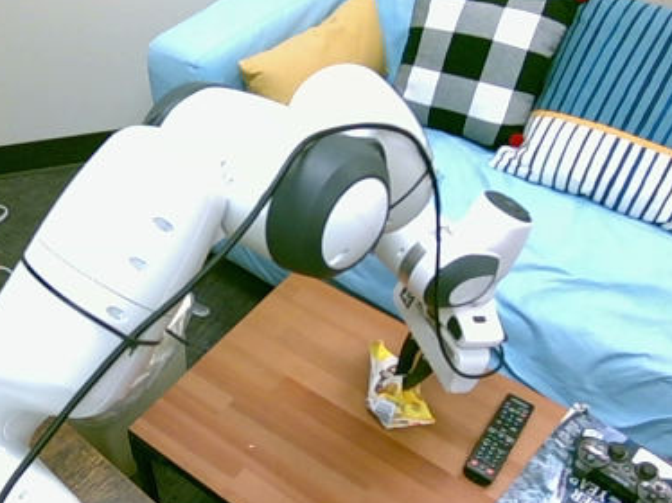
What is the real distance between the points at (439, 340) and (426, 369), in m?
0.06
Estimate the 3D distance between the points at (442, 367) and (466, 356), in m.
0.05
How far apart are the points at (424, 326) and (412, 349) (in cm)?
6.0
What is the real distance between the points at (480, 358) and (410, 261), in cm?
18.6
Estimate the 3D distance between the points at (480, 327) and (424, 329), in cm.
10.3
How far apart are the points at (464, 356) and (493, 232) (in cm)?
17.2
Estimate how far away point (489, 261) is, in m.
0.83
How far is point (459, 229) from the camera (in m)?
0.83
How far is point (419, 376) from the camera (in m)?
1.03
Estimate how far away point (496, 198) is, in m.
0.85
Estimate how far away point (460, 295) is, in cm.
83.3
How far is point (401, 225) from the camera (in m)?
0.64
